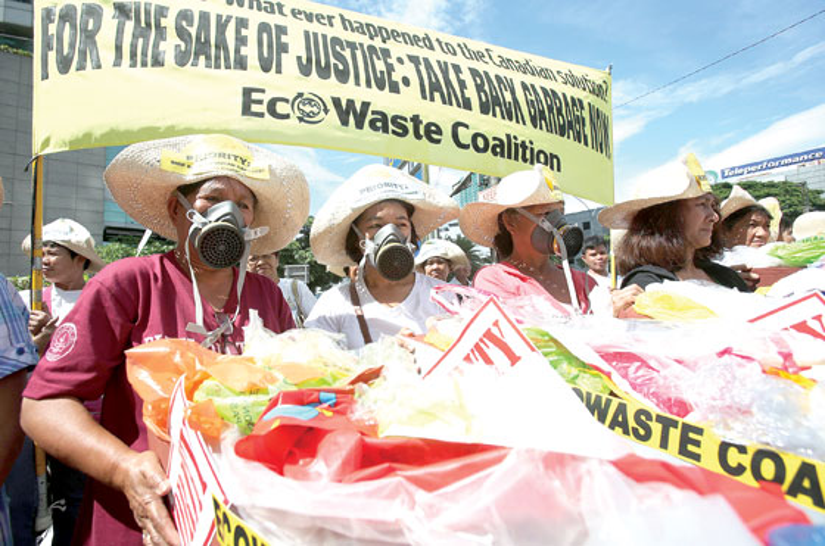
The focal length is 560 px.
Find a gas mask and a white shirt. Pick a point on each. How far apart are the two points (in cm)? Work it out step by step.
Gas mask: at (217, 253), depth ≈ 99.5 cm
White shirt: at (374, 311), depth ≈ 137.1 cm
Offset in the image plane ≈ 28.3 cm
Depth offset = 137.1 − 99.5 = 37.6 cm
Total distance = √(offset in the image plane² + depth offset²) = √(28.3² + 37.6²) = 47.1 cm
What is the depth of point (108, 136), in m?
1.413
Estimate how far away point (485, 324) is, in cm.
66.7
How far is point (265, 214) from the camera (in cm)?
128.9
